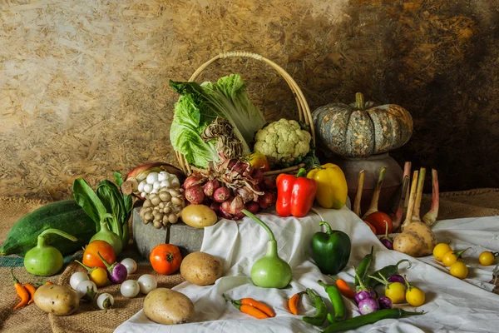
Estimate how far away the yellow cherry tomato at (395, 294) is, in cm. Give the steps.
Edge pixels: (395, 282), (395, 303)
Real size ≈ 10.8 cm
Size in the image = 303 − 282 = 21 px
Focal length ≈ 530 px
Depth = focal length × real size / size in the image = 530 × 10.8 / 21 = 272.6 cm
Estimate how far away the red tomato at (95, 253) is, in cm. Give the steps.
Edge pixels: (82, 255), (116, 255)
Real size ≈ 19.4 cm
Size in the image = 116 − 82 = 34 px
Depth = focal length × real size / size in the image = 530 × 19.4 / 34 = 302.4 cm
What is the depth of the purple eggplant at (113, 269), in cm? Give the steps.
Edge pixels: (98, 251), (114, 283)
Real size ≈ 19.6 cm
Size in the image = √((114 − 98)² + (283 − 251)²) = 36 px
Depth = focal length × real size / size in the image = 530 × 19.6 / 36 = 288.6 cm
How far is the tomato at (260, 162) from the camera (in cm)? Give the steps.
Edge pixels: (248, 159), (270, 167)
Real size ≈ 15.0 cm
Size in the image = √((270 − 248)² + (167 − 159)²) = 23 px
Depth = focal length × real size / size in the image = 530 × 15.0 / 23 = 345.7 cm
